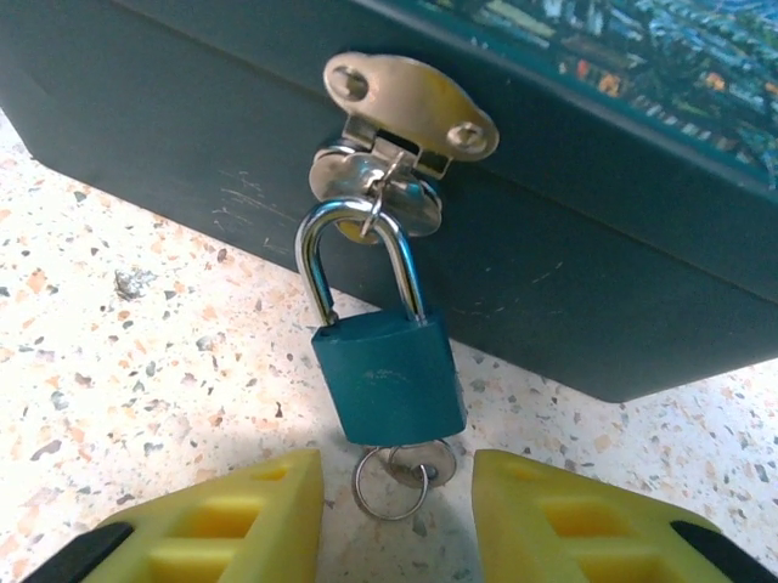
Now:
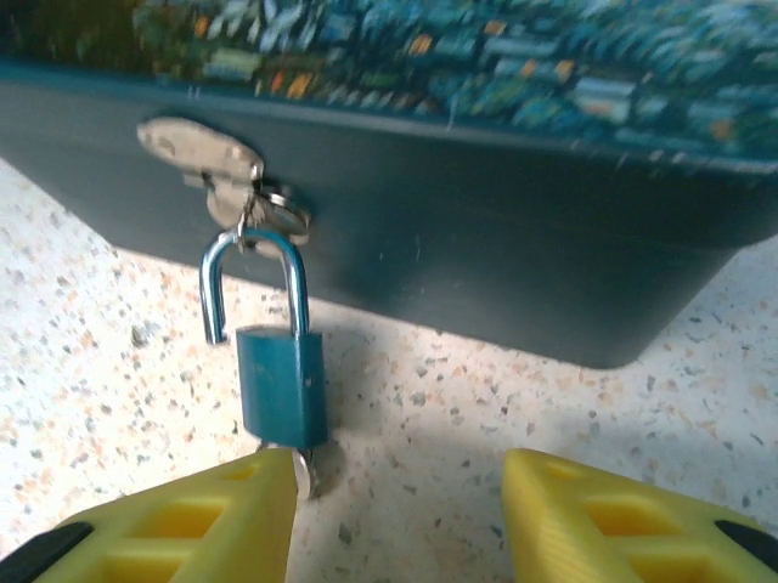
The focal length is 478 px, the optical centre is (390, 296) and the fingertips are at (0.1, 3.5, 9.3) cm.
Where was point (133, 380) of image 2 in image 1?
[123, 344]
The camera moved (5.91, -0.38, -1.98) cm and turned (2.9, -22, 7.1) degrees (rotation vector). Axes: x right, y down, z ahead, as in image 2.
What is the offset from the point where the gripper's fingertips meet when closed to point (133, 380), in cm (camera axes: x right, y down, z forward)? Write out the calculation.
Match in image 1: (123, 344)
Lens distortion: small
Without the rotation = (123, 344) rotated by (-2.9, 22, -7.1) degrees = (336, 380)
Shift in x = 336 - 133 = 203 px
Pixels from centre = 336 - 390 = -54 px
Depth = (focal length * move right - pixels from centre * move ahead) / shift = (478 * 5.91 - (-54) * (-1.98)) / 203 = (2824.98 - 106.92) / 203 = 2718.06 / 203 = 13.4 cm
Right of the camera: about -7.4 cm
Down from the camera: about 2.4 cm
From the fingertips = (right, down, depth) - fingertips = (-7.4, 2.4, 13.4) - (0.1, 3.5, 9.3) = (-7.5, -1.1, 4.1) cm
Between the fingers? no
